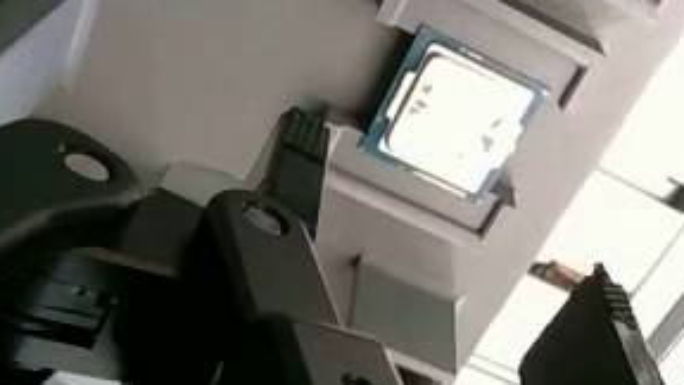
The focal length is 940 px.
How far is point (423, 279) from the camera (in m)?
0.288
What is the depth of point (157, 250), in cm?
11.0
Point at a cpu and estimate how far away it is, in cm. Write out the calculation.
Pixel: (452, 115)
Opposite edges: (391, 85), (513, 149)
Apparent span = √((513 − 391)² + (149 − 85)²) = 138 px
True span ≈ 3.6 cm
Distance = focal length × true span ÷ apparent span = 940 × 3.6 ÷ 138 = 24.5 cm
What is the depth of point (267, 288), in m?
0.103
